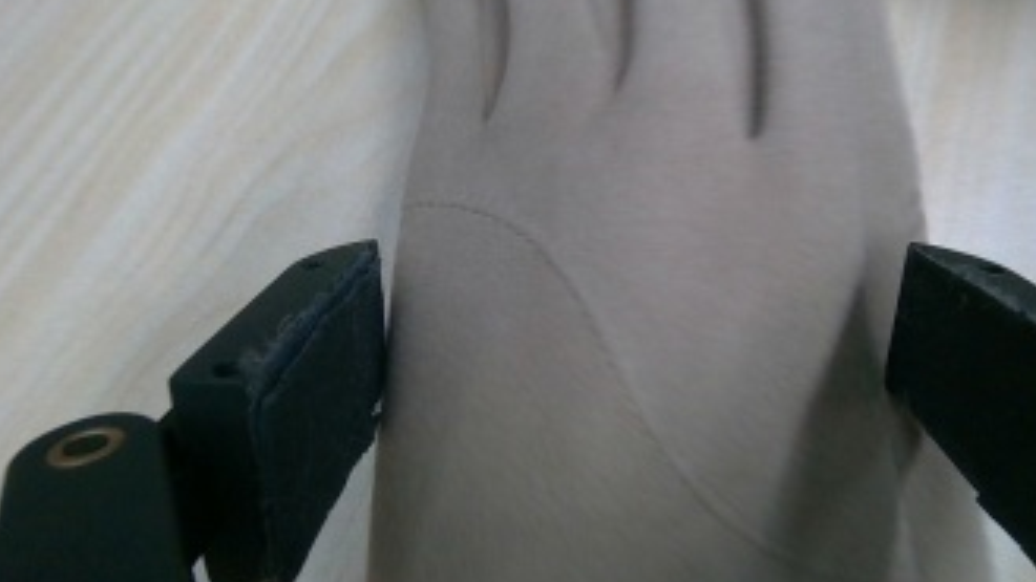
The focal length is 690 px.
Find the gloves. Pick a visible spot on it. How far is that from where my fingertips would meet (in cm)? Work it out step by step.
Where the fingertips would meet: at (637, 284), depth: about 11.4 cm
Gloves: at (653, 256), depth: about 11.0 cm
Ahead = object depth - fingertip depth = 11.0 - 11.4 = -0.4 cm
Right of the fingertips: about 0.2 cm
Down from the fingertips: about -0.5 cm
Distance = sqrt(ahead^2 + right^2 + down^2) = sqrt((-0.4)^2 + 0.2^2 + (-0.5)^2) = 0.7 cm
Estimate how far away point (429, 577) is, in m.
0.090
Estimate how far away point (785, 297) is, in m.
0.108
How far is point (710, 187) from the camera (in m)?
0.118
